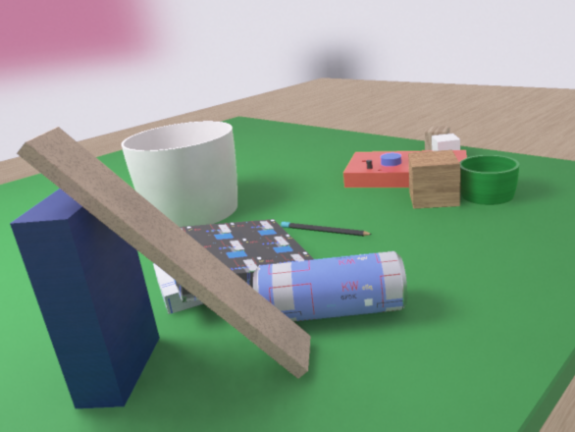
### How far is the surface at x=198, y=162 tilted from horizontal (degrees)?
88

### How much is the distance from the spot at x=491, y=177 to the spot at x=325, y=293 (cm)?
31.6

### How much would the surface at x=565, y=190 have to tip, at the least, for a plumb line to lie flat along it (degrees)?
90

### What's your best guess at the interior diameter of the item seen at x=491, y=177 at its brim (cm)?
7.0

